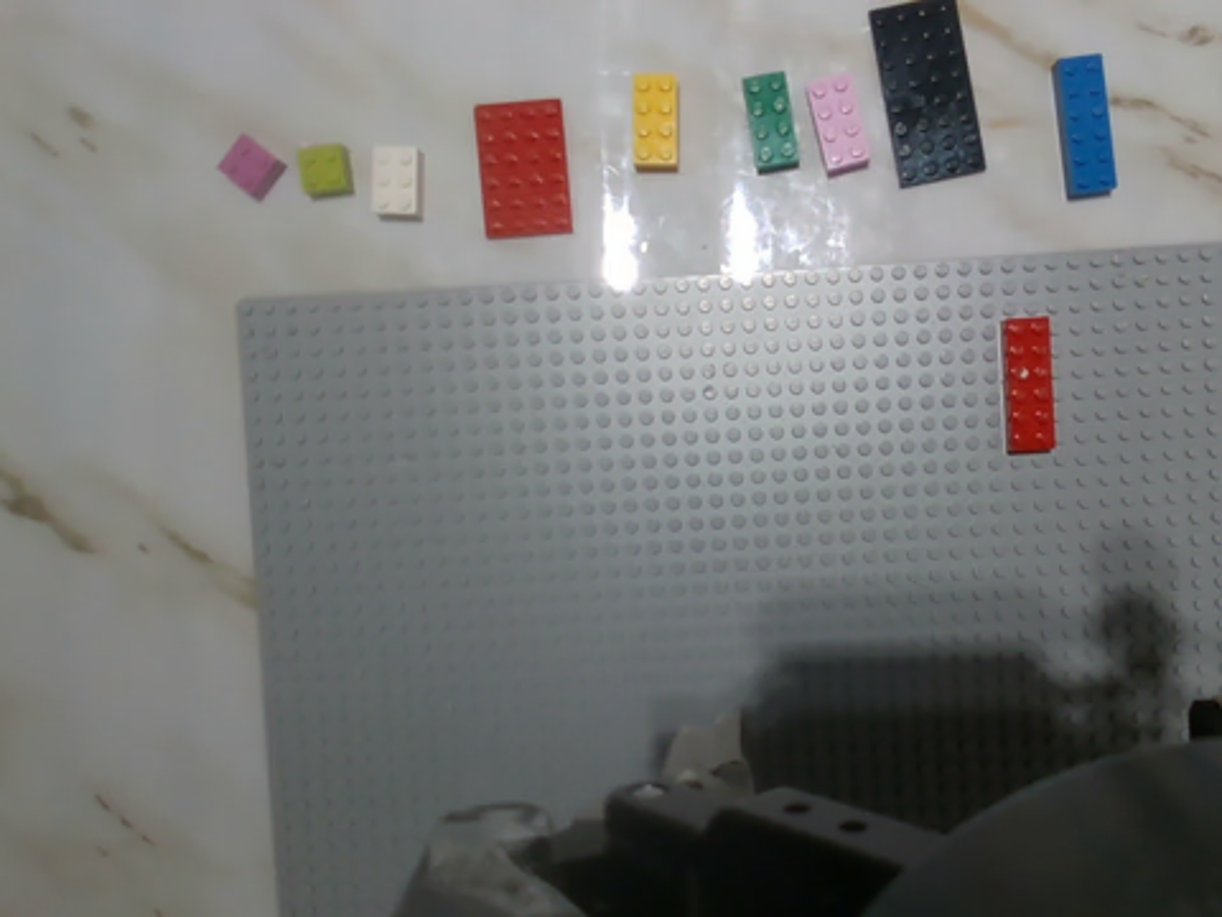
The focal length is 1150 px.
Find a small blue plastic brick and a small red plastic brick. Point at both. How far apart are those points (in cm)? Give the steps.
Small blue plastic brick: at (1083, 128), depth ≈ 40.4 cm
Small red plastic brick: at (1029, 383), depth ≈ 41.5 cm
Offset in the image plane ≈ 8.9 cm
Depth offset = 41.5 - 40.4 = 1.1 cm
Total distance = sqrt(offset in the image plane^2 + depth offset^2) = sqrt(8.9^2 + 1.1^2) = 9.0 cm
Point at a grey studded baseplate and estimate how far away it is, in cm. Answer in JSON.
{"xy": [691, 513], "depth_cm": 42.2}
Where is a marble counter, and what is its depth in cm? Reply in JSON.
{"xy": [85, 513], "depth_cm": 41.7}
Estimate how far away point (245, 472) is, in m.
0.417
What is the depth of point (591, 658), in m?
0.428
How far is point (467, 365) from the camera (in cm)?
41.4
